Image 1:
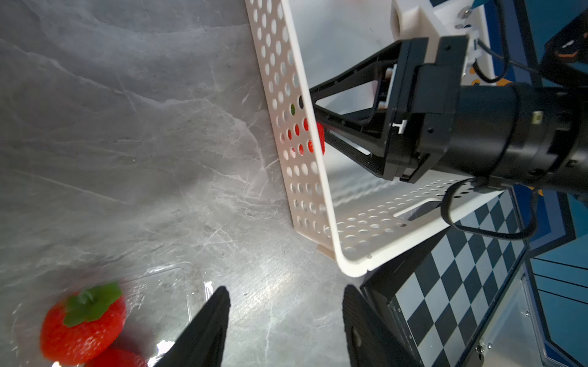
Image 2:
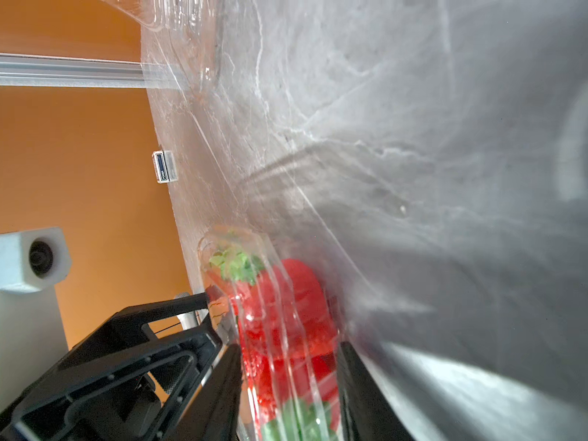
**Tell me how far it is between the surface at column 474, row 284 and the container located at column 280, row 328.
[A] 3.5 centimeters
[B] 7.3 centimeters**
[B]

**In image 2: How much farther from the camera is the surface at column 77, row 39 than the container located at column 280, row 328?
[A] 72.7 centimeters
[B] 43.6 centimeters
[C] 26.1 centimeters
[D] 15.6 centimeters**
[B]

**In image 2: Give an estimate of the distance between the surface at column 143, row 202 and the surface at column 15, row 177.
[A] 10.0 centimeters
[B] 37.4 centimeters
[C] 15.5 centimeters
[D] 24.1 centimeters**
[D]

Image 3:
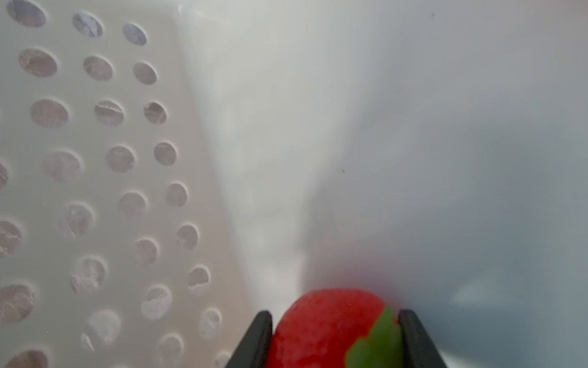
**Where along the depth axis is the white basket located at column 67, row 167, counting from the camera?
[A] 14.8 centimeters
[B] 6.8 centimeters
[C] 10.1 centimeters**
[C]

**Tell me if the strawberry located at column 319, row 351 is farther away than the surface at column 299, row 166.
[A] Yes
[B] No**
[B]

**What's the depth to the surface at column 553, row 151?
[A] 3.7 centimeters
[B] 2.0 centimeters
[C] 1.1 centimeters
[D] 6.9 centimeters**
[D]

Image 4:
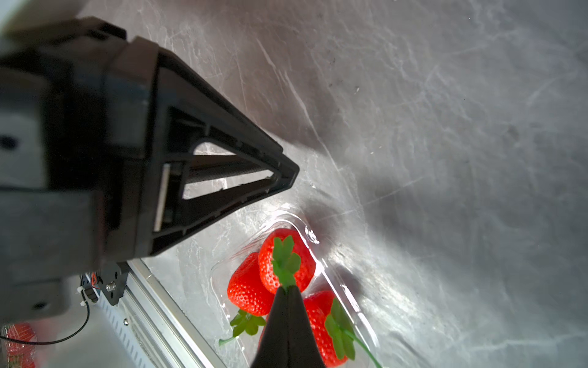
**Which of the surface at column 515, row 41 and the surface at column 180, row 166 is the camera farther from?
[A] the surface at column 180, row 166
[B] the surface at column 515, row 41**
[B]

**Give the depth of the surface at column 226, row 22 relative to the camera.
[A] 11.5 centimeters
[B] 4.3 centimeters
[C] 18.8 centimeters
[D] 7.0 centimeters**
[C]

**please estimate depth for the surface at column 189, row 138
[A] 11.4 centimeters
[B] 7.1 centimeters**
[B]

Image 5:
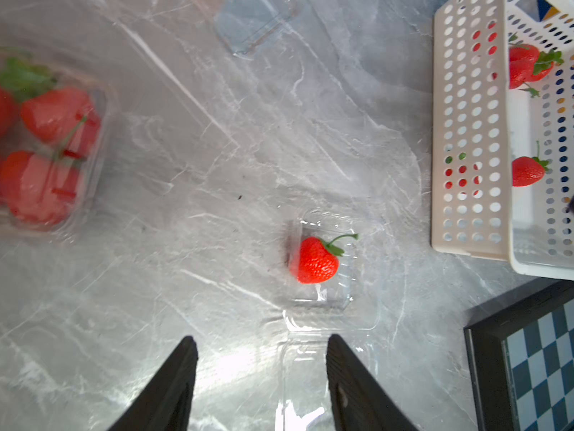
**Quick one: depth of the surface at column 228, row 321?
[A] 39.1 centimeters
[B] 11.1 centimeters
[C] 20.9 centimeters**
[C]

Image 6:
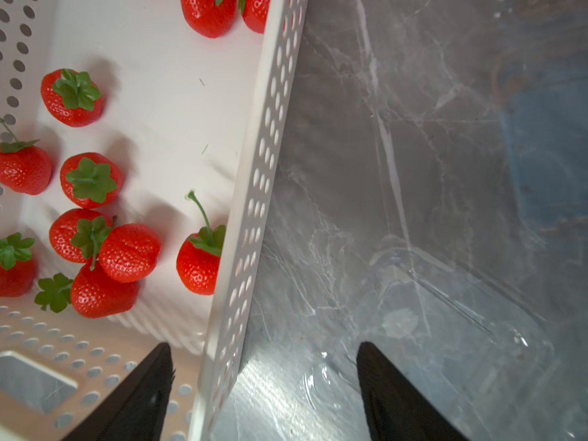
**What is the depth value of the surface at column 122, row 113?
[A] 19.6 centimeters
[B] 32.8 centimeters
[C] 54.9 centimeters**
[A]

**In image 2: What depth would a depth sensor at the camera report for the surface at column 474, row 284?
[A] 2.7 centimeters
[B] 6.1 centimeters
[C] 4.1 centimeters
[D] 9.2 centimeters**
[B]

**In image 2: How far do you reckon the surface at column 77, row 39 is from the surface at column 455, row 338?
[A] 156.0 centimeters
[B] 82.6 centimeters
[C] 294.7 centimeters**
[B]

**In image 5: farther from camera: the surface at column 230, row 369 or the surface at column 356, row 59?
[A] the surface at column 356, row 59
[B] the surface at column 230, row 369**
[A]

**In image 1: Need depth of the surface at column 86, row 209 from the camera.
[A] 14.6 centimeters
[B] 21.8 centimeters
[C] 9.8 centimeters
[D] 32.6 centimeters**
[A]

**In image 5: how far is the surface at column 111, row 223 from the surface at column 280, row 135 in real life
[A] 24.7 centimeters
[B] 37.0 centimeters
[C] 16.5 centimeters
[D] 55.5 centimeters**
[C]

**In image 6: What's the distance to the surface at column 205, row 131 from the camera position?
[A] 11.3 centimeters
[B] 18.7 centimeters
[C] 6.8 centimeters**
[B]

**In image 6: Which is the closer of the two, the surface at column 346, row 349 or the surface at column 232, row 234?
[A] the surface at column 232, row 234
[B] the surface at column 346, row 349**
[A]

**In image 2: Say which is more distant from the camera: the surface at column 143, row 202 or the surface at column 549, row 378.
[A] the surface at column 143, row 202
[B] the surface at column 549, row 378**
[A]

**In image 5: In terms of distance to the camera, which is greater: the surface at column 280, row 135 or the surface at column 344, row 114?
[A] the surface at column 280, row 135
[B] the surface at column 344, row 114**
[B]

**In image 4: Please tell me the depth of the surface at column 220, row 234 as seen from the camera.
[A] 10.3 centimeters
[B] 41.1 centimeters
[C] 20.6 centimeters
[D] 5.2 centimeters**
[C]

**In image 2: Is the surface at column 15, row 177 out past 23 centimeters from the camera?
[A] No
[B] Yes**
[B]

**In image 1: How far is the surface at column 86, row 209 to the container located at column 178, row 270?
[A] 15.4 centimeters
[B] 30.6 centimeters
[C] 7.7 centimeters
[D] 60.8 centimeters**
[C]

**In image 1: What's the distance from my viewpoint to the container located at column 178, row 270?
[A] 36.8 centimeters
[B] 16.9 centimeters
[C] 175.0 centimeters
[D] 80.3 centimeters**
[B]

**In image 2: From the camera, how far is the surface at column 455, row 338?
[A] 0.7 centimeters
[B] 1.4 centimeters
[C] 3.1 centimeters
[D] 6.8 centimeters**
[D]

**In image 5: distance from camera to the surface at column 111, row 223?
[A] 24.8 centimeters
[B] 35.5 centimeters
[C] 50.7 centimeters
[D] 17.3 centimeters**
[D]

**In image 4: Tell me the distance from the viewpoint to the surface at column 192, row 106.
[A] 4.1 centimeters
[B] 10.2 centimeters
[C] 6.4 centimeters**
[C]

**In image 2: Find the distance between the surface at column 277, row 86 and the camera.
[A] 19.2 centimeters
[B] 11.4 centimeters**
[B]

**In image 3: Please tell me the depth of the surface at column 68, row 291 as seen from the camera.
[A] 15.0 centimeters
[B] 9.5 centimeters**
[B]

